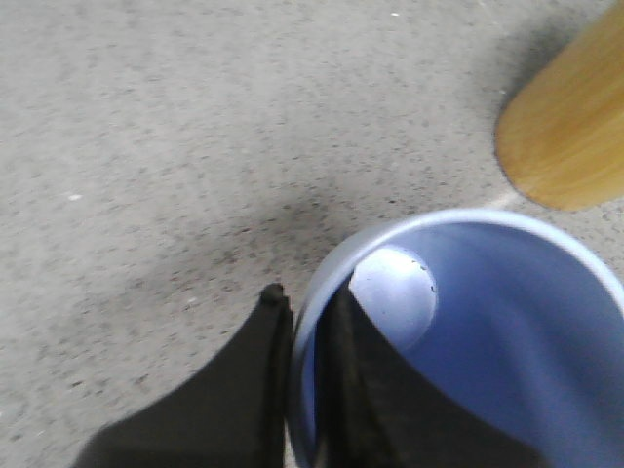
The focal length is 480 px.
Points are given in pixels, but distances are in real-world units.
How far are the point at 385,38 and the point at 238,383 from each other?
27.1cm

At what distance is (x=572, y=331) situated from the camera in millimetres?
122

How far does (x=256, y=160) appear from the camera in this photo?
0.279 m

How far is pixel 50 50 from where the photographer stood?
0.949 ft

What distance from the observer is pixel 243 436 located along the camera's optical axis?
5.7 cm

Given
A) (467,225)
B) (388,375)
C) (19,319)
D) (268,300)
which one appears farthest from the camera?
(19,319)

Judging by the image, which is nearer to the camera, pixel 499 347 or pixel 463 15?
pixel 499 347

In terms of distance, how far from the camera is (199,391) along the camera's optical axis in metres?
0.070

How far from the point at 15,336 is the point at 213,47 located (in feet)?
0.643

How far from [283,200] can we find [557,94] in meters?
0.147

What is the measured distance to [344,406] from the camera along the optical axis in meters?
0.076

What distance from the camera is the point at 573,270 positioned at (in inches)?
4.50

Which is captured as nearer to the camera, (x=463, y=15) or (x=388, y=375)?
(x=388, y=375)

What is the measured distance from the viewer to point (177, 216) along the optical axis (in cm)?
27.0

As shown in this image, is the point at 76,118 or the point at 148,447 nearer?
the point at 148,447

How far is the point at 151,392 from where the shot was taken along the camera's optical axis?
249mm

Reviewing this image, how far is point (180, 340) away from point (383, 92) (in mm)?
185

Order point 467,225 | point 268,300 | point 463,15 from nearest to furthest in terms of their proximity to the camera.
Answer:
point 268,300, point 467,225, point 463,15

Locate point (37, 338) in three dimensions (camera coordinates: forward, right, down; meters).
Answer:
(0.253, -0.144, 0.066)

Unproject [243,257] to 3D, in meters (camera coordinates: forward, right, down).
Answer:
(0.266, -0.039, 0.025)

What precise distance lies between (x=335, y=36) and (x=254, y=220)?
127 millimetres

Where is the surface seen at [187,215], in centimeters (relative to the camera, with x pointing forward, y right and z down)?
(27.0, -7.1, 0.2)

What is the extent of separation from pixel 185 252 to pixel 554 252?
0.652 ft
